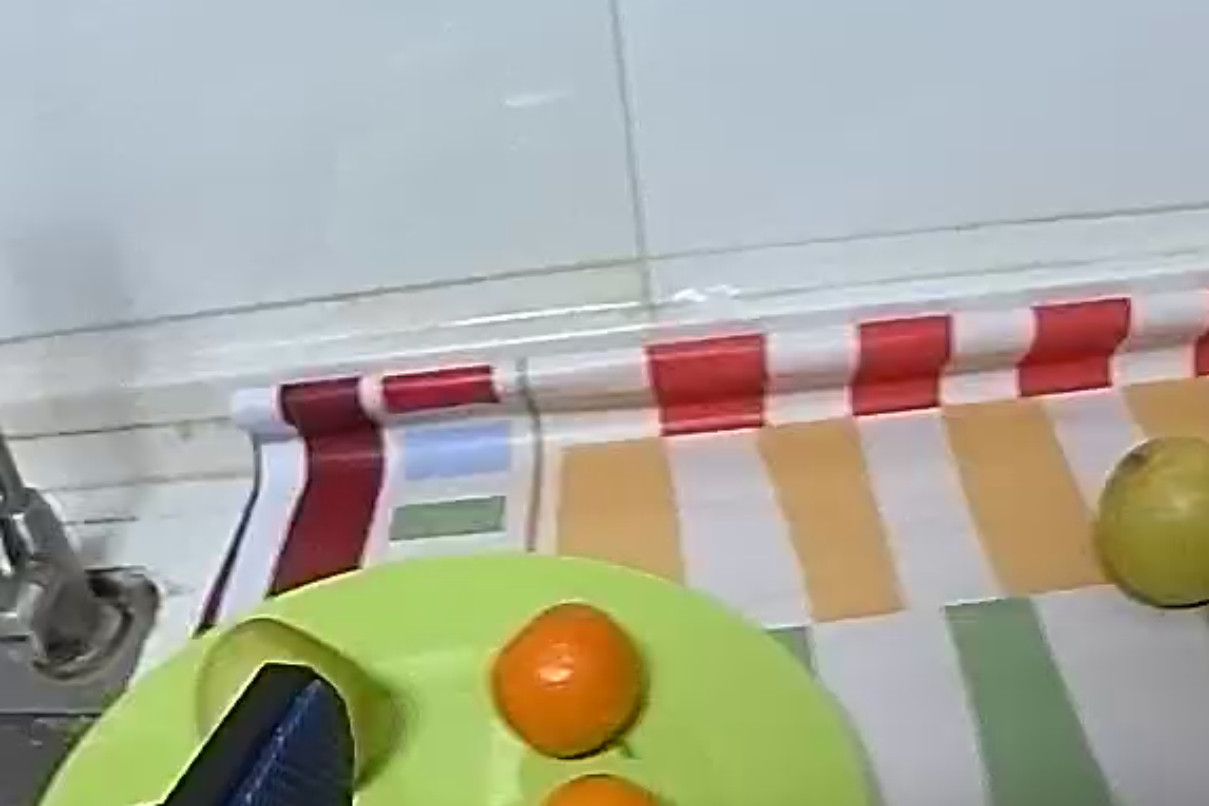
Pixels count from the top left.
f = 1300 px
the orange @ column 570, row 676 breadth - 3.9 cm.
d(the large yellow-green fruit @ column 1180, row 505, the orange @ column 570, row 676) - 17.8 cm.
the tall faucet @ column 53, row 610 or the orange @ column 570, row 676 nearer camera - The orange.
the large yellow-green fruit @ column 1180, row 505 camera distance - 36.1 cm.
